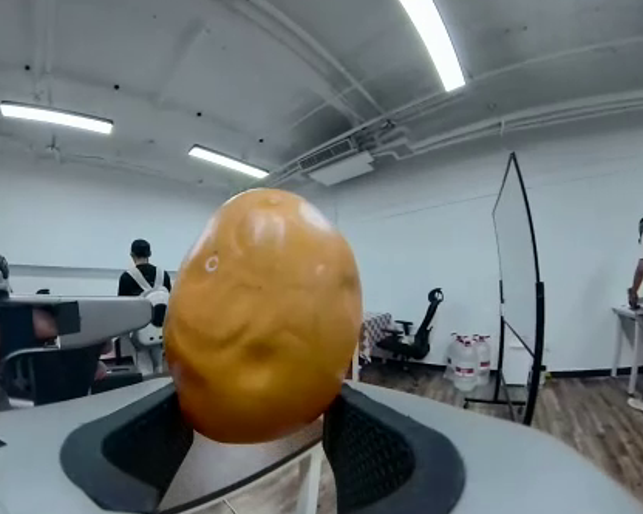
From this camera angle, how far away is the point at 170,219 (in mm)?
3684

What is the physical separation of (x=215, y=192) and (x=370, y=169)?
3104mm

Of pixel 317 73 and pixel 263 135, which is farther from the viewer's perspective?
pixel 263 135

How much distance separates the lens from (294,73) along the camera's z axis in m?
2.391

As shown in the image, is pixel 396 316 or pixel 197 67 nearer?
pixel 197 67

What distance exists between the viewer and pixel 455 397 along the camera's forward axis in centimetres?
242.4

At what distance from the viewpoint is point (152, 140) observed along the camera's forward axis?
286.5 cm

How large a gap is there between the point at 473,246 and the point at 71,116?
5.156m

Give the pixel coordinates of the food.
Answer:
(261, 313)

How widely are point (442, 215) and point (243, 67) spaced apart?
3.319 m

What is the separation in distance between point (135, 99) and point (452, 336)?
17.290 ft

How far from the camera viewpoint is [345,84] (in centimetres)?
285.3

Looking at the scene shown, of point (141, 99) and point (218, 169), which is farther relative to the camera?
point (218, 169)

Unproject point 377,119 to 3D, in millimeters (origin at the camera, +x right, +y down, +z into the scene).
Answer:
(763, -1691, 2786)

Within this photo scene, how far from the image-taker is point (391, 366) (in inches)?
136.04

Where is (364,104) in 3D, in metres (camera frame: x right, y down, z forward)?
(0.713, -2.225, 3.224)

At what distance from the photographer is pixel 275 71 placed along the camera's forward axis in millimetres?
2427

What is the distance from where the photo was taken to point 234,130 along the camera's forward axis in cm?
329.4
